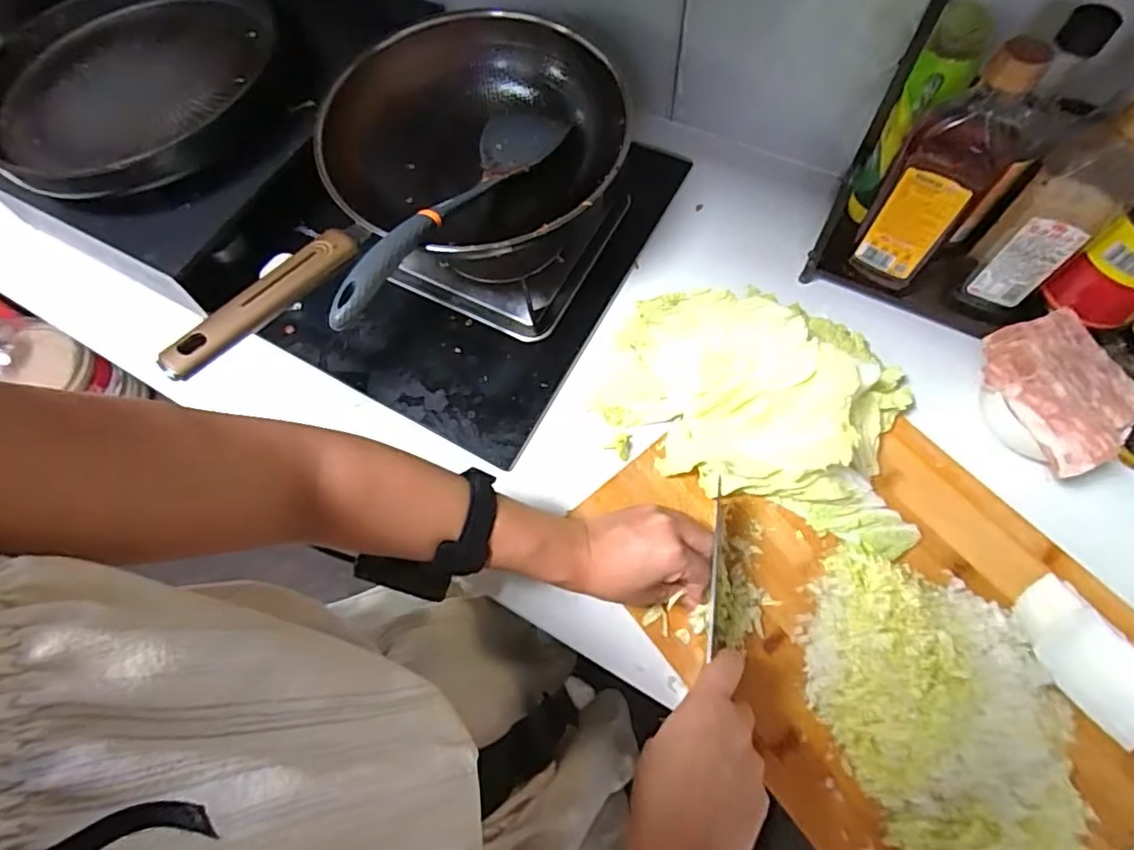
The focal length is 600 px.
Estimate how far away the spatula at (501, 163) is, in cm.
56.9
